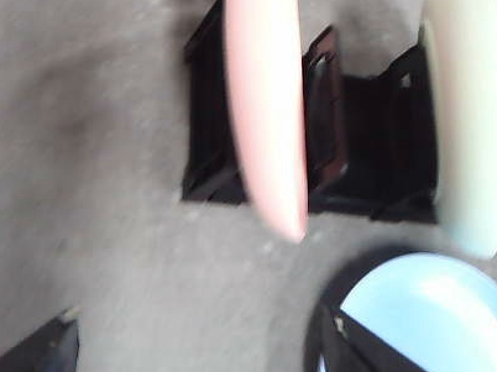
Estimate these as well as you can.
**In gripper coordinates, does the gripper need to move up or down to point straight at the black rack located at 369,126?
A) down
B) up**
A)

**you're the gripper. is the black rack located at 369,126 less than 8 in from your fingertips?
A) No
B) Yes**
A)

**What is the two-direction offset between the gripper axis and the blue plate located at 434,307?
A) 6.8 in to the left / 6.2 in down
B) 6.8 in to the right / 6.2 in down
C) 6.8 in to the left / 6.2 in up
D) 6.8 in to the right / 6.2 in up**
B)

